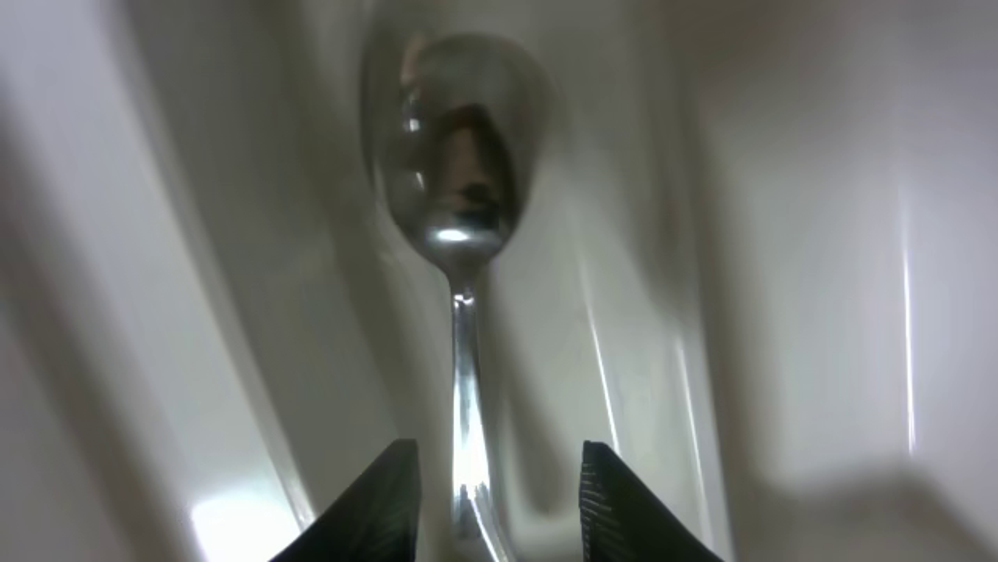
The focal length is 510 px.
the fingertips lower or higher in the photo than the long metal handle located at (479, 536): Higher.
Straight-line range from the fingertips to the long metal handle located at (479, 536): 11 cm.
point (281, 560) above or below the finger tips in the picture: Below.
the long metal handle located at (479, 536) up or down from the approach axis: Down.
